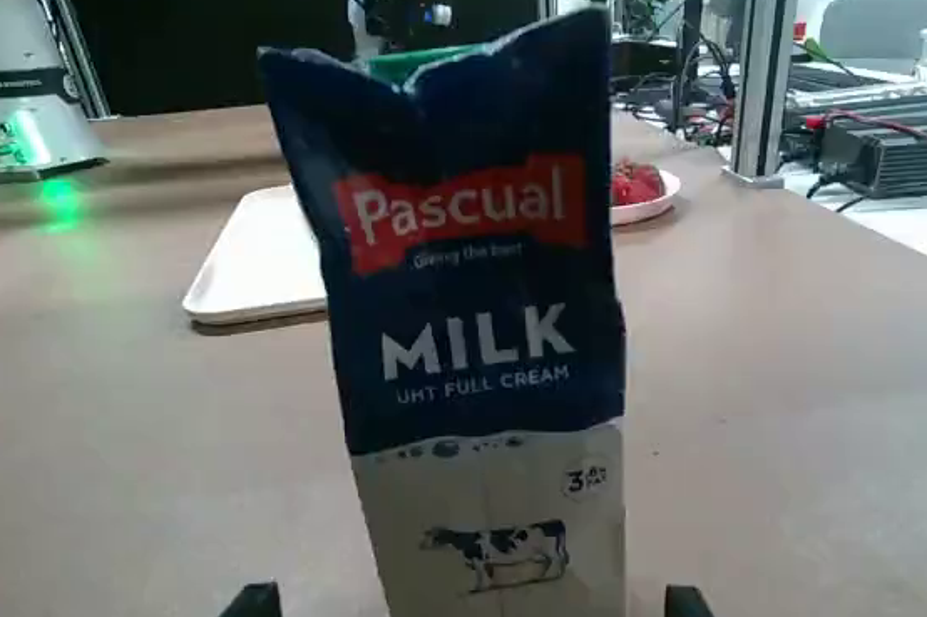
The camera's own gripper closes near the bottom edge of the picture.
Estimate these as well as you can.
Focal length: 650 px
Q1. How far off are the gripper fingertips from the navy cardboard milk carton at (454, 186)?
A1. 9.4 cm from the fingertips.

